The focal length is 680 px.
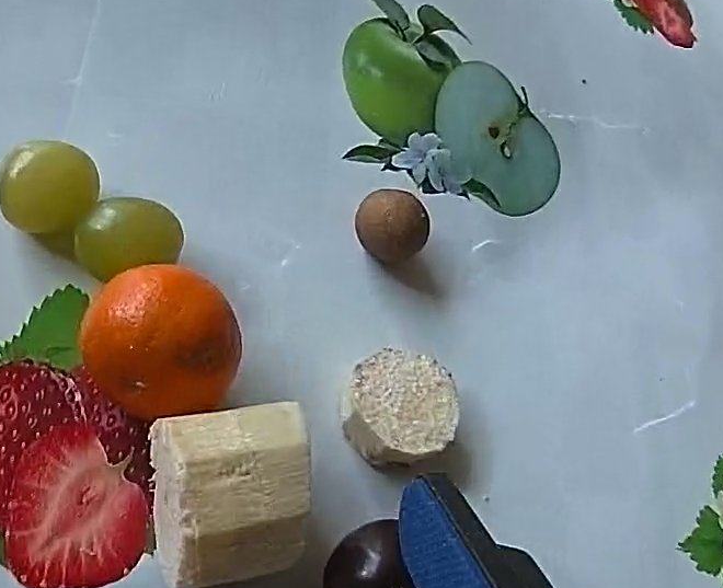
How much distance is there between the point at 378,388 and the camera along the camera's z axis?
167mm

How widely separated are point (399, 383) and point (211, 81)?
107mm

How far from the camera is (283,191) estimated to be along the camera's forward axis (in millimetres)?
195

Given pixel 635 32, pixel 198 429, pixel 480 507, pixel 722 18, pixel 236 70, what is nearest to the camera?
pixel 198 429

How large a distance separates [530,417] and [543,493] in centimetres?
2.3

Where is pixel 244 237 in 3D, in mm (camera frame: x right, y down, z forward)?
(-32, -16, 185)

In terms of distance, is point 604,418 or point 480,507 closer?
point 480,507

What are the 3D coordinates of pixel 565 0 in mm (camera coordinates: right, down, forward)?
(105, -137, 293)

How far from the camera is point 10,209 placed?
5.90 inches

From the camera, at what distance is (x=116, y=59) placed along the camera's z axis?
187 mm

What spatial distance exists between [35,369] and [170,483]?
0.051 m

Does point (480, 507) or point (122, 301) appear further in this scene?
point (480, 507)

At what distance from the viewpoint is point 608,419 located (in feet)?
0.686

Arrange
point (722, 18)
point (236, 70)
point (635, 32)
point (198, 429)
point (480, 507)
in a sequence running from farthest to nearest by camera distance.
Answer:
point (722, 18) → point (635, 32) → point (236, 70) → point (480, 507) → point (198, 429)

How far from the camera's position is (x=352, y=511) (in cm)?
16.5

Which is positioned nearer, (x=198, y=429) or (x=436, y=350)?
(x=198, y=429)

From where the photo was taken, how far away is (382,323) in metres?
0.192

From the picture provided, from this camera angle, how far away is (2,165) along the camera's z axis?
0.150m

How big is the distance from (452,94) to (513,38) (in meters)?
0.054

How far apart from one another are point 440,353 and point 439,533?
9.3cm

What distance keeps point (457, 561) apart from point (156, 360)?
0.072 m

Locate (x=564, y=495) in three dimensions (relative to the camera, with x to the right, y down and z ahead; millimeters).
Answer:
(63, 58, 191)

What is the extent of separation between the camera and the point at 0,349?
0.477 feet
